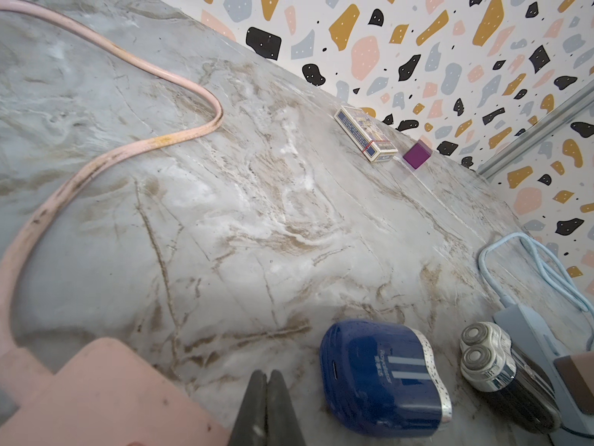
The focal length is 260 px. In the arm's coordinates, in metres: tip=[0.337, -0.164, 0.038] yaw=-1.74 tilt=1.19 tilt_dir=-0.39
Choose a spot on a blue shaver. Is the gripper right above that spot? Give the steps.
Blue shaver: at (387, 397)
Where the gripper would land: (233, 396)
Error right in the image ≈ 0.066 m
Error up in the image ≈ 0.000 m
Image right, in the arm's axes = (cos(yaw), sin(yaw)) = (cos(-1.74), sin(-1.74)) = (-0.168, -0.986)
Image up, in the arm's axes = (-sin(yaw), cos(yaw)) = (0.986, -0.168)
Move = error right × image right + error up × image up = 0.066 × (-0.168, -0.986) + 0.000 × (0.986, -0.168) = (-0.011, -0.065) m
New position = tip + move = (0.337, -0.164) + (-0.011, -0.065) = (0.326, -0.229) m
Length of the move = √((-0.011)² + (-0.065)²) = 0.066 m
Lined up (within 0.02 m)? 0.066 ≥ 0.02, so no
